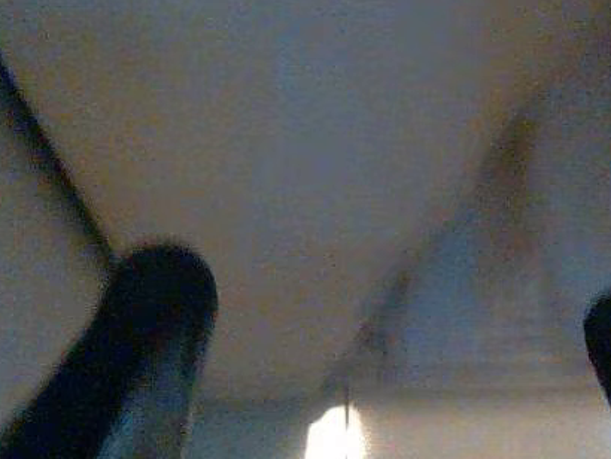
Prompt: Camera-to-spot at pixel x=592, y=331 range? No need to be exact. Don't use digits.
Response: ten centimetres

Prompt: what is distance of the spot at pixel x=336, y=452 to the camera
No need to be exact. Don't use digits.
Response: sixty-seven centimetres

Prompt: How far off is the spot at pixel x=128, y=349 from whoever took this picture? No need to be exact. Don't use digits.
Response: eight centimetres

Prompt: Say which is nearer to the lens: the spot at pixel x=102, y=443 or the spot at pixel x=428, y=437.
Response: the spot at pixel x=102, y=443

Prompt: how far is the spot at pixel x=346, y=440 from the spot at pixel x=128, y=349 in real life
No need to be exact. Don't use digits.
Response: sixty-four centimetres

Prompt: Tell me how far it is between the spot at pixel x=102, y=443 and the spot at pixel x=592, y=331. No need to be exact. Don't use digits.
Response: eight centimetres

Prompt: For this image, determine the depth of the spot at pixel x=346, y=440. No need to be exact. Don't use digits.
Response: sixty-eight centimetres

